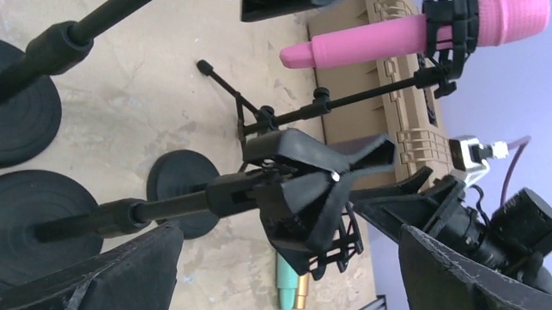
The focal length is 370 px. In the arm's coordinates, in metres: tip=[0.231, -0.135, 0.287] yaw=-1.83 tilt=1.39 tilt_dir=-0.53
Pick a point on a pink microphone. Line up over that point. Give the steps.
Pink microphone: pixel (512, 9)
Spot straight below the gripper: (290, 230)
Error right in the image ≈ 0.159 m
Error up in the image ≈ 0.203 m
Image right, in the arm's axes = (cos(yaw), sin(yaw)) = (cos(-1.83), sin(-1.83)) = (-0.256, -0.967)
Image up, in the arm's axes = (-sin(yaw), cos(yaw)) = (0.967, -0.256)
Move = error right × image right + error up × image up = 0.159 × (-0.256, -0.967) + 0.203 × (0.967, -0.256) = (0.156, -0.206) m
Goal = tip + move = (0.231, -0.135) + (0.156, -0.206) = (0.387, -0.341) m
Length of the move = √(0.156² + (-0.206)²) = 0.258 m
Lined up before moving (within 0.02 m)? 0.258 ≥ 0.02, so no
